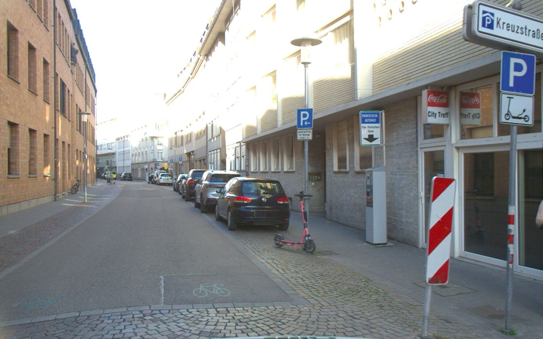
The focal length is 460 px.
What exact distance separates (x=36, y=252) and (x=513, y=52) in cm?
929

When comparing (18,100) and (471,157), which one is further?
(18,100)

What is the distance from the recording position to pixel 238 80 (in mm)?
28133

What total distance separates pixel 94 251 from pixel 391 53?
762 cm

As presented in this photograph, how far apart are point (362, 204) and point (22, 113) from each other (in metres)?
15.2

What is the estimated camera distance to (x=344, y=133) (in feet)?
46.4

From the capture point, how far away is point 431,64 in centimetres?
891

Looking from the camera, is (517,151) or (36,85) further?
(36,85)

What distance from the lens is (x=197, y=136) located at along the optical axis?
51225 mm

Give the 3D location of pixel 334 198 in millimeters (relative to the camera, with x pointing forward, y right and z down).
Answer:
(14836, 1905, 991)

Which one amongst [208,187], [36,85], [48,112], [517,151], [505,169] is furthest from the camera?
[48,112]

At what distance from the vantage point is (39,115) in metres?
22.3

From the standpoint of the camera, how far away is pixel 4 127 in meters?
17.2

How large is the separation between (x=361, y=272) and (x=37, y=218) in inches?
543

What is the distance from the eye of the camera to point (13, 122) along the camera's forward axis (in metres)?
18.3

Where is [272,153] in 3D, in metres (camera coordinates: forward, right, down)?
(21.49, -0.17, -0.61)

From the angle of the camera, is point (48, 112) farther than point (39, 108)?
Yes

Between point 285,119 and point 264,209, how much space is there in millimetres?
6248

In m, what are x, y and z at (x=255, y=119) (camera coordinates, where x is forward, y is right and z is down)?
(23.81, -1.06, -2.38)

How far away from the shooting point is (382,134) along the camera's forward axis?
1031cm

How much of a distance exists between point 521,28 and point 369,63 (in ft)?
21.3

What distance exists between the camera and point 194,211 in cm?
1862

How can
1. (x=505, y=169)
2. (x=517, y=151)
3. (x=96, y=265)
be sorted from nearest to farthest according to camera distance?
1. (x=517, y=151)
2. (x=96, y=265)
3. (x=505, y=169)
